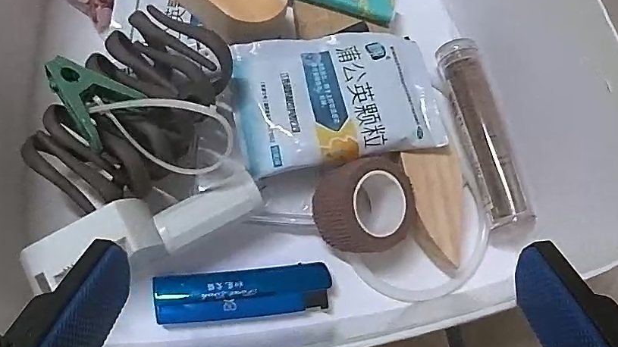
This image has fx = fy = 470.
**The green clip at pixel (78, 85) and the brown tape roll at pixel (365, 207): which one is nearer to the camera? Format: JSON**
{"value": "green clip"}

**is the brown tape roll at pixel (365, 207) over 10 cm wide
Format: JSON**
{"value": false}

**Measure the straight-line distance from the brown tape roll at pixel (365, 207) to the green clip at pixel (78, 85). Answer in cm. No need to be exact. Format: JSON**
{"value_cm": 13}

